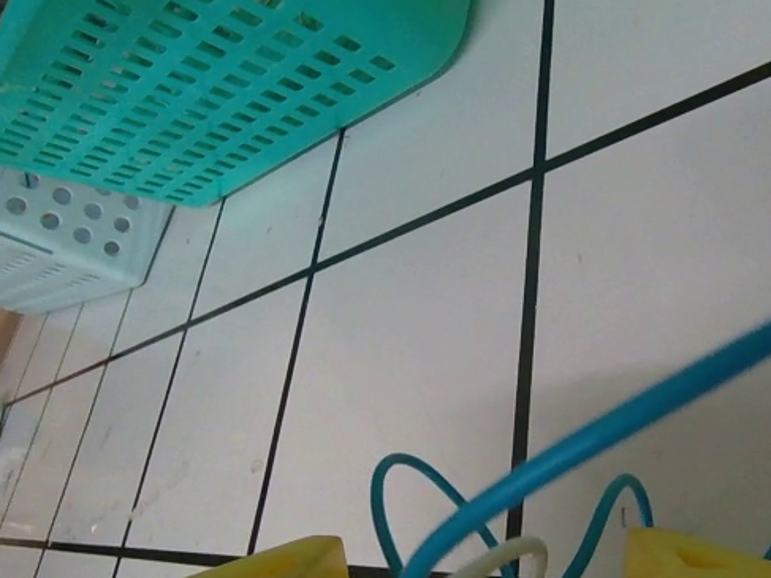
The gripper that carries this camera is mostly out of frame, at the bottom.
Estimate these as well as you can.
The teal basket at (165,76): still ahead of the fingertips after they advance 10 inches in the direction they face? No.
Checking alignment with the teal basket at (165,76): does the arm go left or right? Left.
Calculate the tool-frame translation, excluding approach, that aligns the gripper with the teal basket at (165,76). Left: 4.0 inches / up: 2.3 inches.
